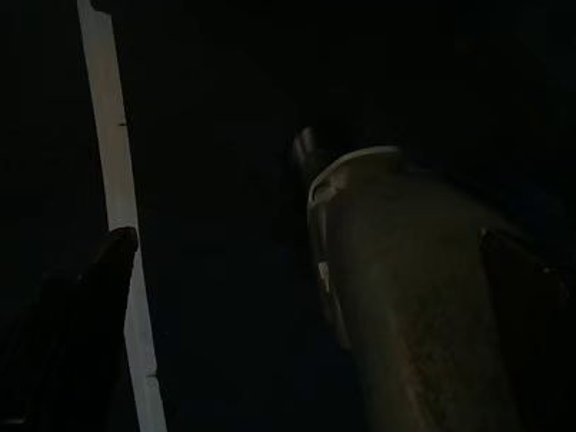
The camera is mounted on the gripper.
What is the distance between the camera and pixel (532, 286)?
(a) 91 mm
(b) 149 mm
a
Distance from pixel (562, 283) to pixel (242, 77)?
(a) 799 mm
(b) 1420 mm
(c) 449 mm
c
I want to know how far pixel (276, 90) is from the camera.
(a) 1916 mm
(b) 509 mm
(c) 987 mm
b
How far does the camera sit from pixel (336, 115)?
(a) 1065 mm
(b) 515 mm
b
